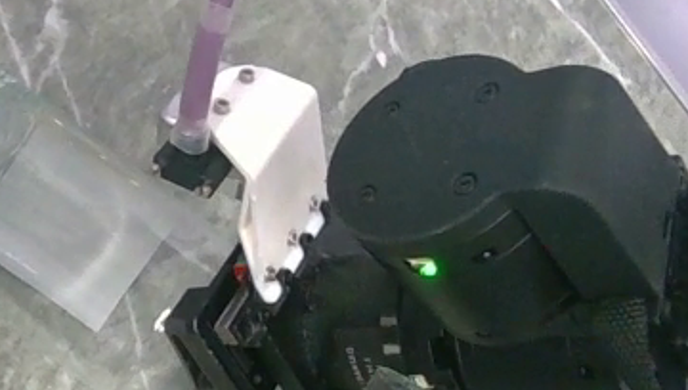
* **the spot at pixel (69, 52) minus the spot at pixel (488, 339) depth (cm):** 20
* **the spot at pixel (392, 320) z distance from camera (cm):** 28
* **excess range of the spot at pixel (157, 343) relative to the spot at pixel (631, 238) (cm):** 20
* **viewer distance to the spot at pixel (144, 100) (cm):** 45
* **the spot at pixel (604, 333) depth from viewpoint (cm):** 23
